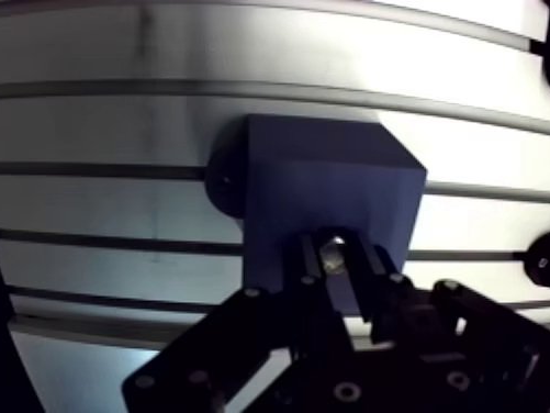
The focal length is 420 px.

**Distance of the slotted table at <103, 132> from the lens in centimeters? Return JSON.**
{"answer_cm": 22.2}

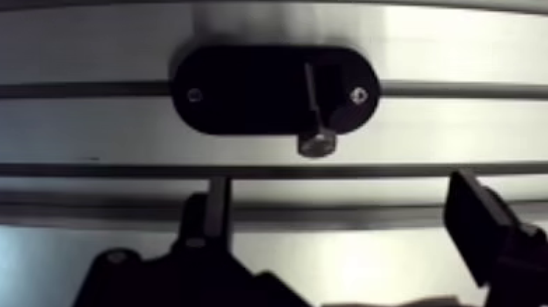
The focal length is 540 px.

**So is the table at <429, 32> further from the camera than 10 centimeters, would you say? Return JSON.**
{"answer": true}

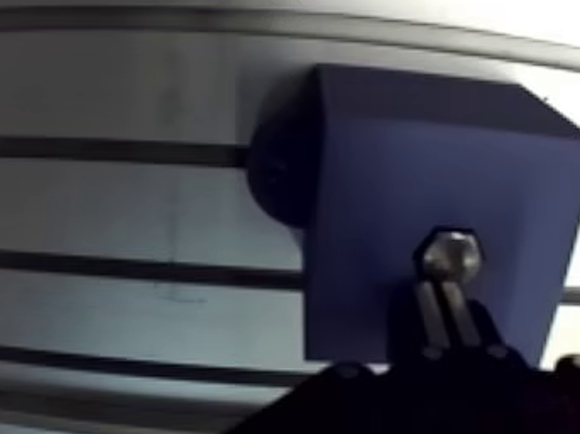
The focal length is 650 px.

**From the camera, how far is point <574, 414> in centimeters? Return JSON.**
{"answer_cm": 10.3}

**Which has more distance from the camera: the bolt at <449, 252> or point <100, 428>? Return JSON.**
{"answer": "point <100, 428>"}

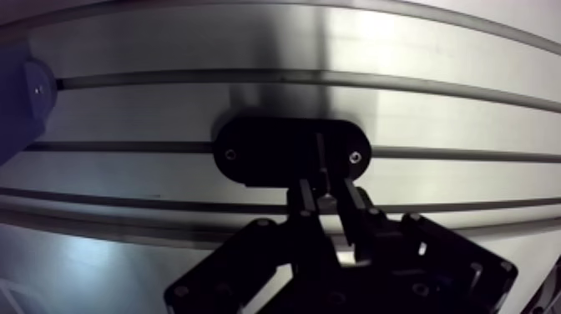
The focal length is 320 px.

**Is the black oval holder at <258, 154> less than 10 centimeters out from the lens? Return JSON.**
{"answer": false}

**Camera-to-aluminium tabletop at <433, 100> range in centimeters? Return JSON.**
{"answer_cm": 19.7}

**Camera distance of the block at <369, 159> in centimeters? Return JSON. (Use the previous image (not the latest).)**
{"answer_cm": 16.2}

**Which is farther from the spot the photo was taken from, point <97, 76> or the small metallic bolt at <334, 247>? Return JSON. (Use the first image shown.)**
{"answer": "point <97, 76>"}

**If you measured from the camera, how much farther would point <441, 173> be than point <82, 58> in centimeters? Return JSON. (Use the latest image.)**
{"answer_cm": 3.8}

